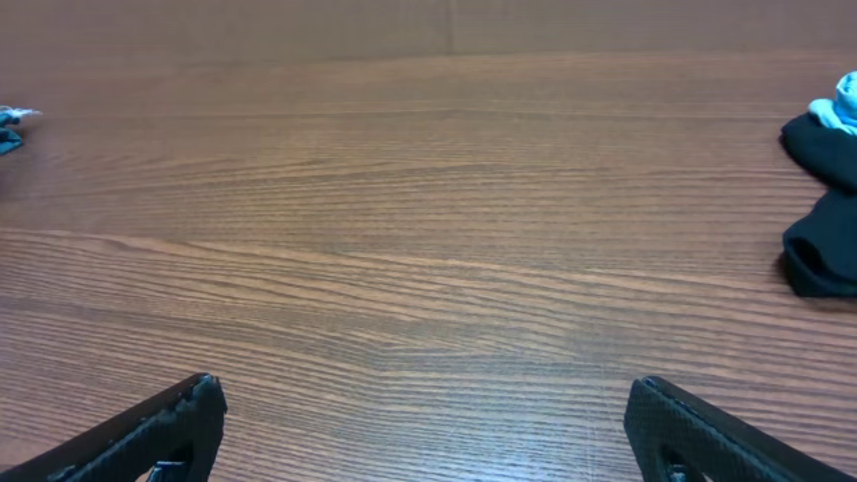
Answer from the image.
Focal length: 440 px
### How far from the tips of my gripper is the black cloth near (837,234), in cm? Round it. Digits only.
31

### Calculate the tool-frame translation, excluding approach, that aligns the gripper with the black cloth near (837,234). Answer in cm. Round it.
25 to the right, 4 down

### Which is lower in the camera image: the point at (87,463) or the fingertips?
the point at (87,463)

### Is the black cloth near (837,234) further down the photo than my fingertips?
no

